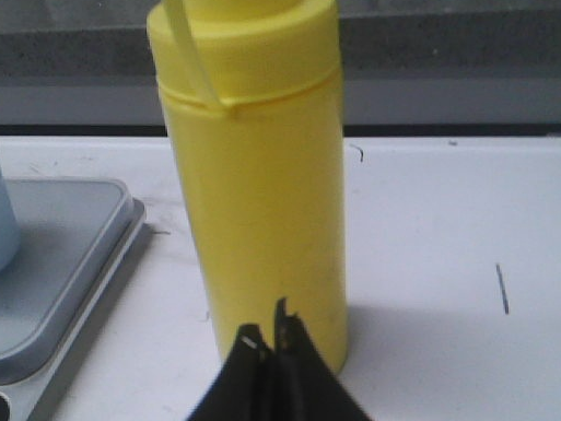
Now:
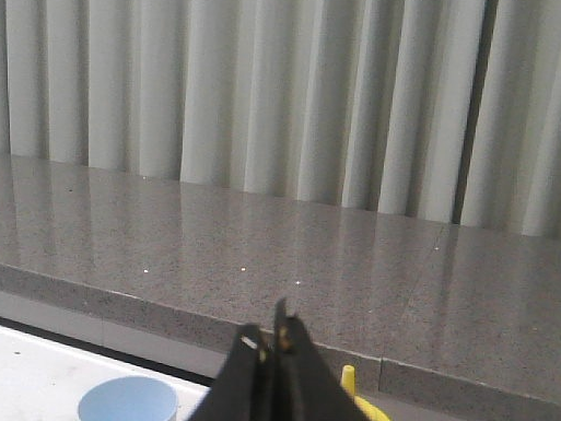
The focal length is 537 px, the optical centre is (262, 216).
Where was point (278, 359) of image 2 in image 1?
on the gripper
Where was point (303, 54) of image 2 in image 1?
out of view
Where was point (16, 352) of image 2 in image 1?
out of view
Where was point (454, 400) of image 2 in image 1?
[411, 50]
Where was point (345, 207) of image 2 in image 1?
out of view
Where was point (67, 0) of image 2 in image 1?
out of view
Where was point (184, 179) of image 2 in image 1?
out of view
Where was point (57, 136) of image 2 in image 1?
out of view
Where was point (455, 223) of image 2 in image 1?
out of view
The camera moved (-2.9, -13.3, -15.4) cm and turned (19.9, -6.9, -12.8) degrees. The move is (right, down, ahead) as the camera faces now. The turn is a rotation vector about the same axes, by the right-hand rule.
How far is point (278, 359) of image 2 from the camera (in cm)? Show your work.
In image 1: it moves with the camera, so can't triangulate
Depth ≈ 9.5 cm
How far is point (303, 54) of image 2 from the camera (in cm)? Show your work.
In image 1: out of view, so can't triangulate
Depth ≈ 115.8 cm
